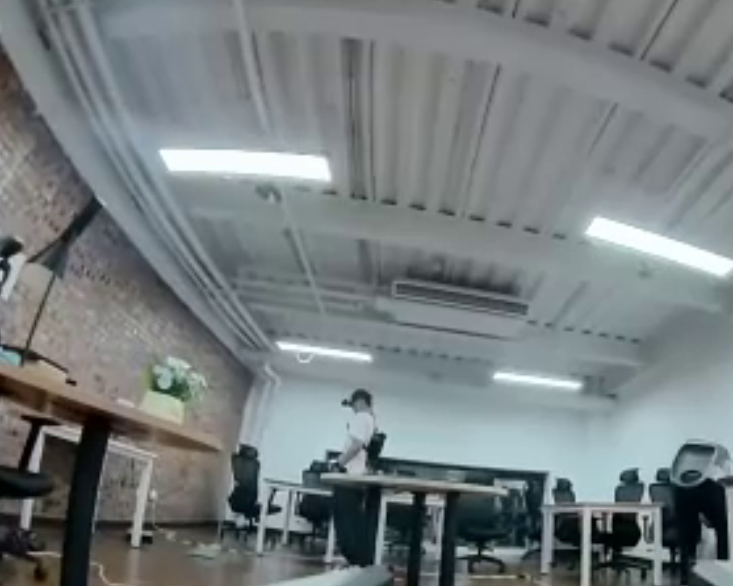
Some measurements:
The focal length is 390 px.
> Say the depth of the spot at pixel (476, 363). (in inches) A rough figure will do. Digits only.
220
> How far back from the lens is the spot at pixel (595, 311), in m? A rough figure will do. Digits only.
4.07
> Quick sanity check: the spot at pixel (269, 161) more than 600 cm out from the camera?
no
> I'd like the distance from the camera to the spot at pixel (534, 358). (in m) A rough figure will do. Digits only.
5.04
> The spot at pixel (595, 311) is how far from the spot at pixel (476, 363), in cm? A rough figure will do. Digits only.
204
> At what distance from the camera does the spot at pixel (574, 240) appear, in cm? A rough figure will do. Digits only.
321
